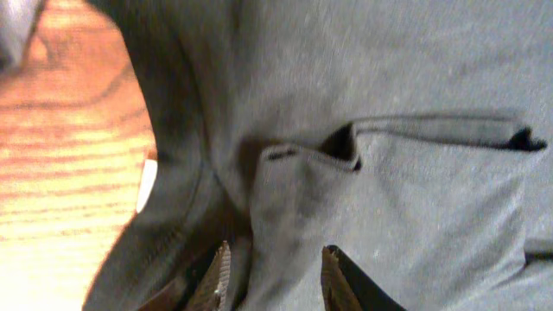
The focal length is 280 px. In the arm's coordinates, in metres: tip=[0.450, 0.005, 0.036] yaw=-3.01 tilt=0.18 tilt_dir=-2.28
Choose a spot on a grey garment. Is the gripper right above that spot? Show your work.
Grey garment: at (263, 72)
Where the gripper would land: (264, 200)
Offset right in the picture ≈ 0.001 m
Offset up in the picture ≈ 0.057 m
Picture right, in the arm's axes = (cos(yaw), sin(yaw)) = (cos(-3.01), sin(-3.01)) = (-0.991, -0.131)
Picture up, in the arm's axes = (-sin(yaw), cos(yaw)) = (0.131, -0.991)
Move = offset right × picture right + offset up × picture up = 0.001 × (-0.991, -0.131) + 0.057 × (0.131, -0.991) = (0.006, -0.057) m
Goal = tip + move = (0.450, 0.005) + (0.006, -0.057) = (0.456, -0.052) m
Length of the move = √(0.006² + (-0.057)²) = 0.057 m
Lined up (within 0.02 m)? 0.057 ≥ 0.02, so no
